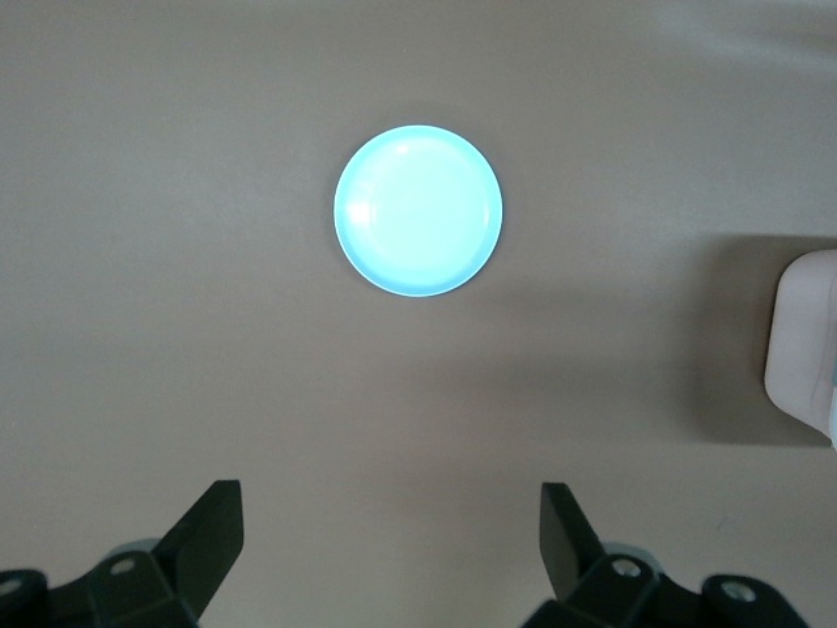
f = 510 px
Input: How far ahead of the fingertips is the light blue plate at (416, 199), measured along the gripper's pointing direction?
Output: 41.9 centimetres
Input: In the image from the wrist camera, what shift lines the gripper up on the light blue plate at (416, 199)?
Output: right: 0.3 centimetres, then up: 16.0 centimetres
